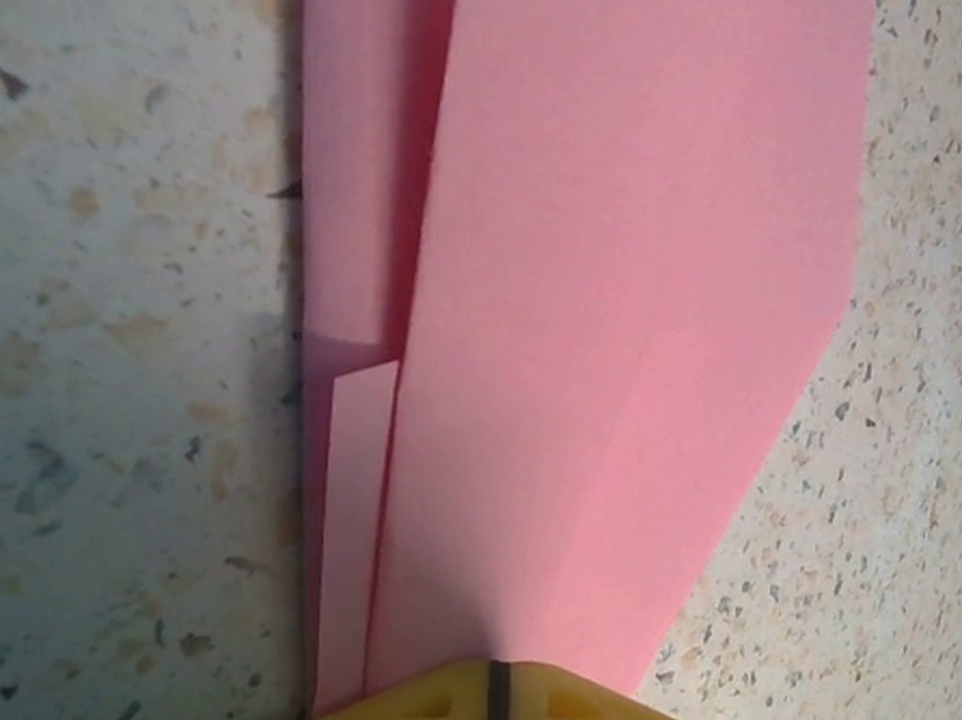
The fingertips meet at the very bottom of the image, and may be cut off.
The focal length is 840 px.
How far should the hand move laterally to line up with the pink paper at x=639, y=236? Measure in millimeters. Format: JSON Count right as positive.
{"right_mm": 15}
From the hand camera, give the pink paper at x=639, y=236's vertical offset from the gripper centerline. Measure in millimeters. Format: JSON Positive means up.
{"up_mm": 47}
how far in front of the tool tip is the pink paper at x=639, y=236, along the approach
Measure in millimeters. Format: JSON
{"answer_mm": 23}
